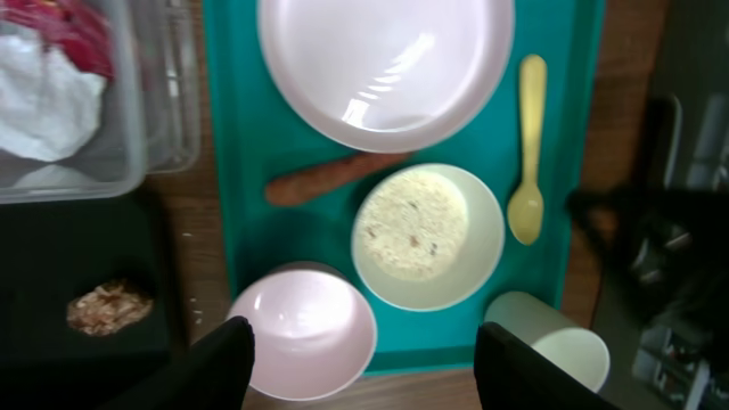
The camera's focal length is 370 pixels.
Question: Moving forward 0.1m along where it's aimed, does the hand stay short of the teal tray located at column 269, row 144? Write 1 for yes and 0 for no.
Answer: 1

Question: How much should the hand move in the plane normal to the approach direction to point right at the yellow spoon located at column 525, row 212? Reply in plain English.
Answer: Aligning the claw with the yellow spoon located at column 525, row 212 in the gripper's frame takes 0.142m right and 0.077m down.

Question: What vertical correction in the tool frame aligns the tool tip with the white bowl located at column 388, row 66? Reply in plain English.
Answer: Looking through the wrist camera, the vertical separation between the gripper's forward line and the white bowl located at column 388, row 66 is 0.043m up.

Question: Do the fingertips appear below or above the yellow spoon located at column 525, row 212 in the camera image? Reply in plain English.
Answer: The fingertips appear below the yellow spoon located at column 525, row 212 in the camera image.

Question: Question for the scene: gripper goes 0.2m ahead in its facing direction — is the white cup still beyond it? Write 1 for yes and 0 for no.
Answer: 0

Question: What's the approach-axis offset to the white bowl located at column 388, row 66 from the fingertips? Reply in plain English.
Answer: The forward offset of the white bowl located at column 388, row 66 from the gripper's fingertips along the approach axis is 0.239m.

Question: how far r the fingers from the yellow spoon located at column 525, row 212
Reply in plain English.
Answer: The straight-line distance between the gripper tips and the yellow spoon is 0.274m.

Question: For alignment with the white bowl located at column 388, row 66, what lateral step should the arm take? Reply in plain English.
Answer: Measured sideways from the fingers, the position of the white bowl located at column 388, row 66 is 0.019m right.

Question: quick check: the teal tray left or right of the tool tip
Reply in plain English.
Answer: From the hand's current position, the teal tray is to the left.

